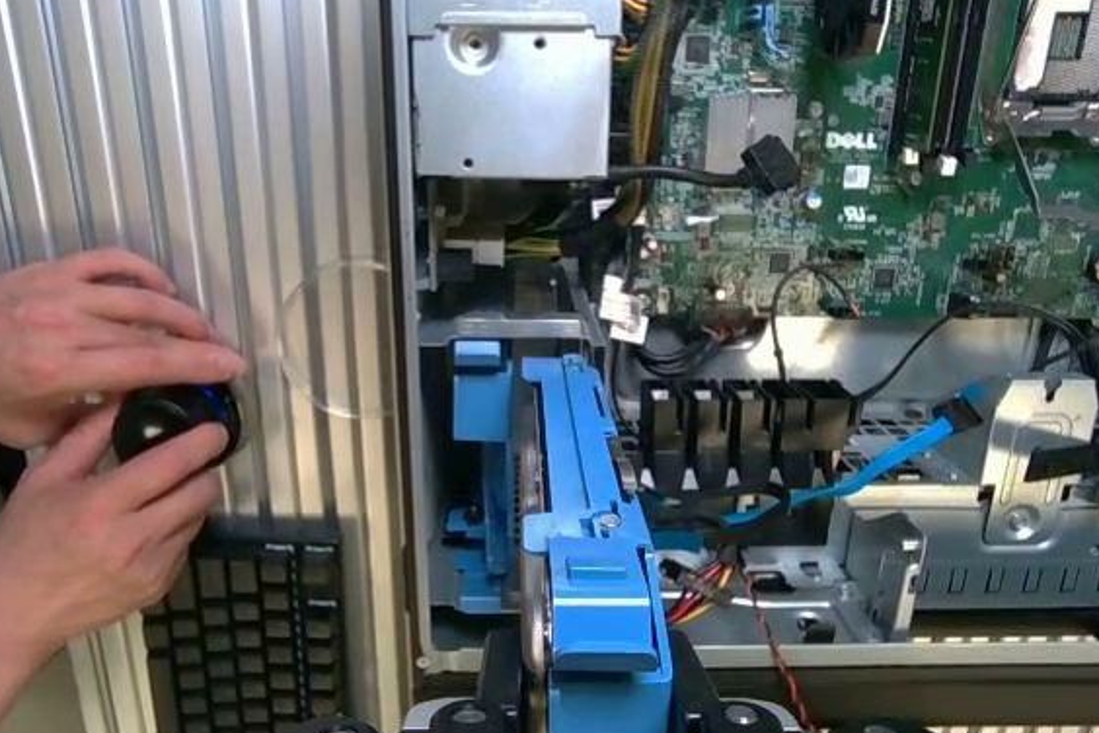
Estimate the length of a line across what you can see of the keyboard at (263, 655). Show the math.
Actual span ≈ 12.1 cm
Opposite edges: (148, 662), (342, 651)
Apparent span = sqrt((342 - 148)^2 + (662 - 651)^2) = 194 px
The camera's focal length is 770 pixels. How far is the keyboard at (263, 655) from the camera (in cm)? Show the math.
Depth = focal length * actual span / apparent span = 770 * 12.1 / 194 = 48.0 cm
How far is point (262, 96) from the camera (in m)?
0.405
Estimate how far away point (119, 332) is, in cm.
38.0
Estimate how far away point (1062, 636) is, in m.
0.377
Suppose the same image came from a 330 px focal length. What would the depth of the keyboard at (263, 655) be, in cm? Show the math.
Depth = focal length * actual span / apparent span = 330 * 12.1 / 194 = 20.6 cm
